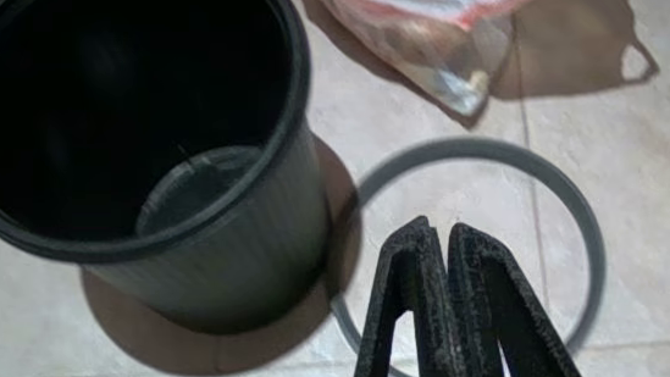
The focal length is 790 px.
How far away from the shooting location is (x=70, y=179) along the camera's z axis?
67.4 cm

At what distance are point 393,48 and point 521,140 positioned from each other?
153 mm

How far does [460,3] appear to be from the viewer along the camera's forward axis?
2.339ft

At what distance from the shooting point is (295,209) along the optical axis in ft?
1.979

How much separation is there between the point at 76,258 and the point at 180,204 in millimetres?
297

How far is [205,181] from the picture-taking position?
2.611 feet

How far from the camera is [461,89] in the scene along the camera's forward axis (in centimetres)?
77.1

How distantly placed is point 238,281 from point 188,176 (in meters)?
0.219

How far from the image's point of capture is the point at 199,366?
28.46 inches

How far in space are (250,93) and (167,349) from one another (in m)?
0.249

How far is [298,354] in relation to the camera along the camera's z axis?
0.714 metres

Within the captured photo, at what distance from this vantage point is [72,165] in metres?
0.682

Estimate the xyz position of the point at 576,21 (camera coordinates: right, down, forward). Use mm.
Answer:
(249, -171, 817)

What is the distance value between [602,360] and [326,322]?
251 mm

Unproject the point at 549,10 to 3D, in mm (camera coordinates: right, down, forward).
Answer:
(223, -183, 829)

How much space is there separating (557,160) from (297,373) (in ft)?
1.054

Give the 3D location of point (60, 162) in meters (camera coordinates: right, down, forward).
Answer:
(-0.226, -0.019, 0.667)

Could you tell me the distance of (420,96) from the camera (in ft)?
2.661
